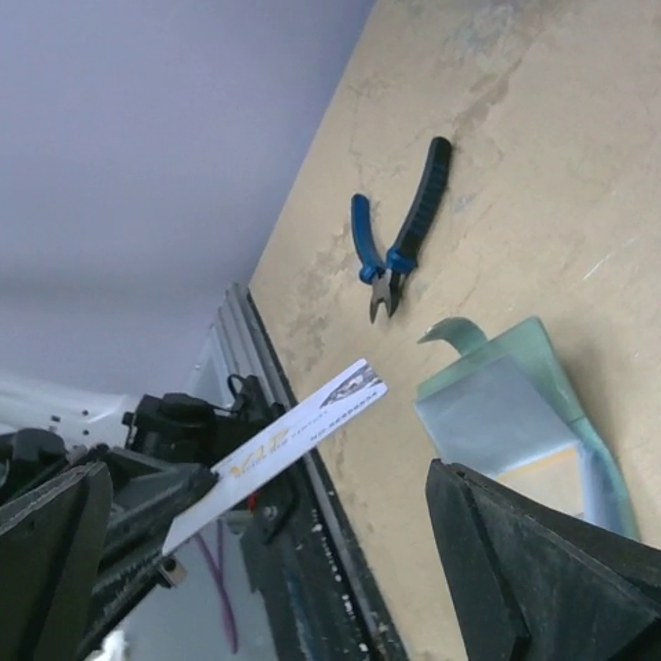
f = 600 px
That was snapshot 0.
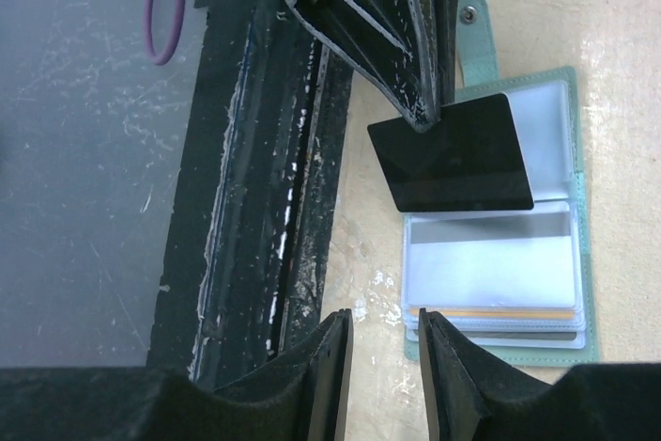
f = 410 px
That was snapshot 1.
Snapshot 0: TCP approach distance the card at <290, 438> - 4 cm.
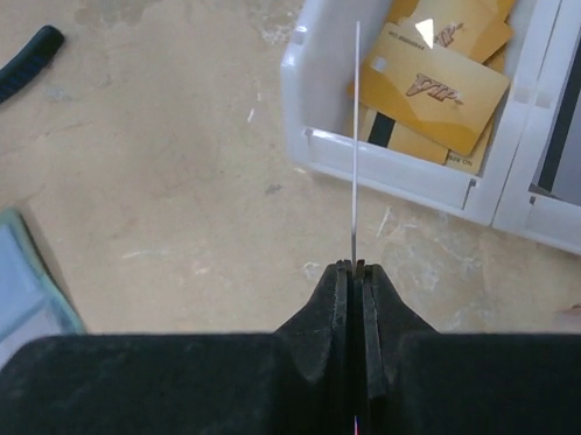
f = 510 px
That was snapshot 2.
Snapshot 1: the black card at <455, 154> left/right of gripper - Right.
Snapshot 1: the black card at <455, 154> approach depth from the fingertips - 8 cm.
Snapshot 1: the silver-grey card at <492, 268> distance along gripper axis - 6 cm.
